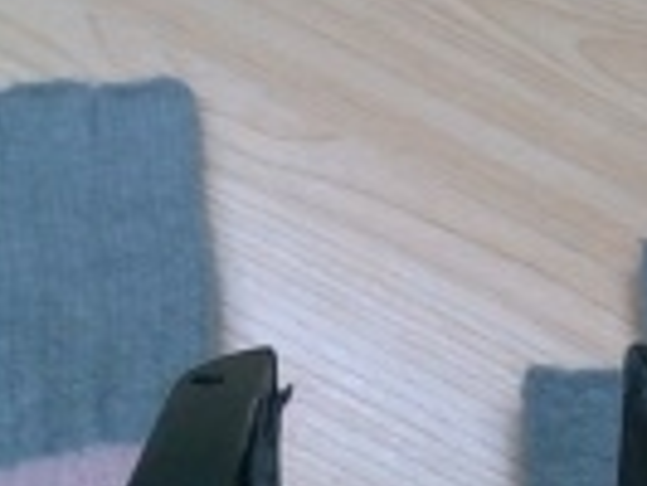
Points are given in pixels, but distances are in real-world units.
- Next, the distance between the spot at [308, 342] and the spot at [85, 430].
- 1.9 inches
- what is distance between the spot at [7, 328] and the spot at [75, 138]
- 2.1 inches
- Give the depth of the spot at [158, 119] relative to the camera.
- 10.1 inches
- Work out how far the spot at [308, 342] is from the camera's viewpoint.
- 8.7 inches
- Give the depth of the spot at [75, 138] relative to the camera.
- 10.0 inches
- In this picture, how far from the camera is the spot at [449, 240]?
- 9.2 inches
- Straight-line distance, the spot at [449, 240] to the spot at [158, 119]?
- 3.0 inches
